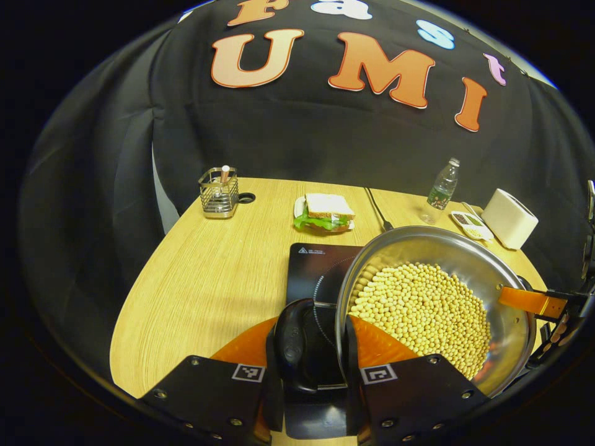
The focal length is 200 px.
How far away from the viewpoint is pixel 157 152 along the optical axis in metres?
0.550

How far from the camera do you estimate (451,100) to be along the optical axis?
0.424 metres

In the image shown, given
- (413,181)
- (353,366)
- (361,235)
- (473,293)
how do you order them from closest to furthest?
(353,366), (473,293), (361,235), (413,181)

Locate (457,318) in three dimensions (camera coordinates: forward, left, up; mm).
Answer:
(153, -189, -133)

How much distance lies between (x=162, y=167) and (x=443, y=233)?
846mm

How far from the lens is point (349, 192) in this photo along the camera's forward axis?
63.9 centimetres

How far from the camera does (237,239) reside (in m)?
0.407

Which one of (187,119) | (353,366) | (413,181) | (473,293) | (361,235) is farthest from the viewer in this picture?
(413,181)

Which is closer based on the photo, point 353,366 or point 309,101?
point 353,366

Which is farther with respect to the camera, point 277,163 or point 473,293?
point 277,163

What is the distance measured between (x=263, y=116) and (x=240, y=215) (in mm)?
410

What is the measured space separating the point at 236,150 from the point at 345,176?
43.8 cm

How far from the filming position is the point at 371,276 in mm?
204

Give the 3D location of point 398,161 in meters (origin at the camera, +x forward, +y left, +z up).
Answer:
(0.662, -0.387, 0.271)

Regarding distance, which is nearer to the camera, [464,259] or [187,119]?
[464,259]

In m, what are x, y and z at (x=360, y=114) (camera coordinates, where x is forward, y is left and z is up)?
(0.557, -0.206, 0.423)

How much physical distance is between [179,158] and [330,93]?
61.2 cm

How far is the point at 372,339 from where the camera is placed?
0.287 ft

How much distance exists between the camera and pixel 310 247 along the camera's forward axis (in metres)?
0.336

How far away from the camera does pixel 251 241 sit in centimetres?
40.5

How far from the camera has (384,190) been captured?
2.506ft

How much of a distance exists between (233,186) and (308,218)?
8.12 inches

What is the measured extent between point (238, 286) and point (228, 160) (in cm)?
60.0
